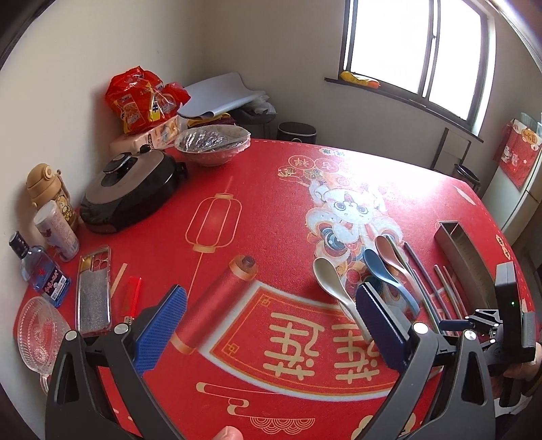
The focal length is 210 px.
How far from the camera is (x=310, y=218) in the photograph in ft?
1.304

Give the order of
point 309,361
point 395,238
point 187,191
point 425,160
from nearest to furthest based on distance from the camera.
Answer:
point 309,361 < point 395,238 < point 187,191 < point 425,160

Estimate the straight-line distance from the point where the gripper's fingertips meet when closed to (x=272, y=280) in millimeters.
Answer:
174

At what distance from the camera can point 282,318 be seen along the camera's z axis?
25.6cm

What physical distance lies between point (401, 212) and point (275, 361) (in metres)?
0.428

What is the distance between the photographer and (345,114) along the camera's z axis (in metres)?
1.166

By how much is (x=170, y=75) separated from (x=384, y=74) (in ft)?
4.445

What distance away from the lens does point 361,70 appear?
3.383 ft

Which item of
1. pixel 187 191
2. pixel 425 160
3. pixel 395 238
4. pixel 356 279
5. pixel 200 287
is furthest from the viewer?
pixel 425 160

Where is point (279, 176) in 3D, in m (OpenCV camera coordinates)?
(0.026, -0.119, 0.498)

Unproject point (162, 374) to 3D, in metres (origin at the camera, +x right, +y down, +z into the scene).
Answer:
(-0.134, 0.186, 0.184)

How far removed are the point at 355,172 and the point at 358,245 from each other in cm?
28.1

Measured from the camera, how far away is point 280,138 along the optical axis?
3.699 ft

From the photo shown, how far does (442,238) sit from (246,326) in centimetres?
44.1

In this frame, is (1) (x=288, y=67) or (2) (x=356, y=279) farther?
(1) (x=288, y=67)

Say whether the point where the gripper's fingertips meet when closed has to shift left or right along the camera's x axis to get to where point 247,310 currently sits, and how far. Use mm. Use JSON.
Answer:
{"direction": "left", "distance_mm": 29}

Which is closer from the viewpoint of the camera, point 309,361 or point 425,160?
point 309,361

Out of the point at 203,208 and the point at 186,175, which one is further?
the point at 186,175

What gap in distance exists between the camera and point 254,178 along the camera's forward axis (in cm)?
48.4

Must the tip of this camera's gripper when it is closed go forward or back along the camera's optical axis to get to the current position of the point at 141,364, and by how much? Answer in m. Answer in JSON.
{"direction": "back", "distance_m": 0.072}

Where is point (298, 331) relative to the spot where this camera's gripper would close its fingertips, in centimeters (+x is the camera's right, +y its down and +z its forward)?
(3.9, 10.3, 11.4)

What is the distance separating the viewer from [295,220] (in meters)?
0.390

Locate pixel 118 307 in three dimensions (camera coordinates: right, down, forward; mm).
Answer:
(-229, 124, 237)

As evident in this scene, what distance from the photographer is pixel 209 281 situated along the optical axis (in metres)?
0.290

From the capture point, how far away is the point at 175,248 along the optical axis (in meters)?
0.327

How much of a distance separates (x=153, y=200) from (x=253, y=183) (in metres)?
0.225

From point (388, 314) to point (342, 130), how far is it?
1.422 metres
